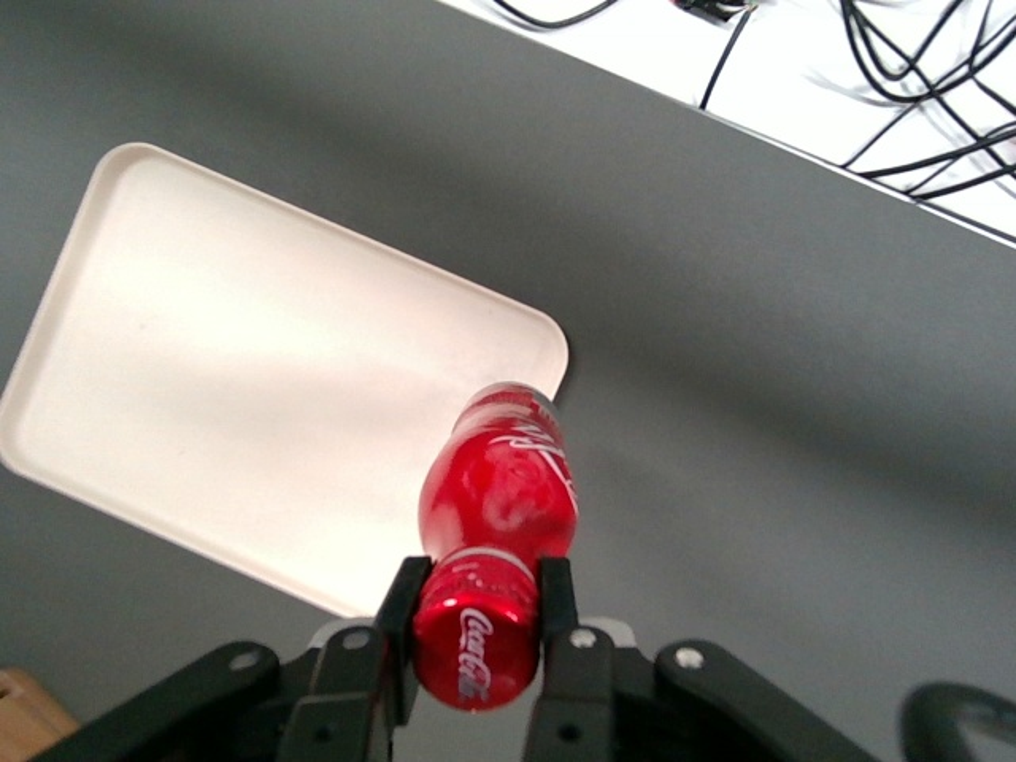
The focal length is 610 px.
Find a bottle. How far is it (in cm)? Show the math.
Location: (499, 494)
Edges: (423, 543), (567, 550)
Size in the image = √((567 − 423)² + (550 − 543)²) = 144 px
Actual size ≈ 3.9 cm
Distance from the camera = focal length × actual size ÷ size in the image = 610 × 3.9 ÷ 144 = 16.5 cm
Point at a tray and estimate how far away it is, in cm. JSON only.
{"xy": [238, 365], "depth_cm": 45.1}
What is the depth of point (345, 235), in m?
0.448
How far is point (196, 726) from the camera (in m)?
0.091
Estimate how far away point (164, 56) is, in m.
0.446
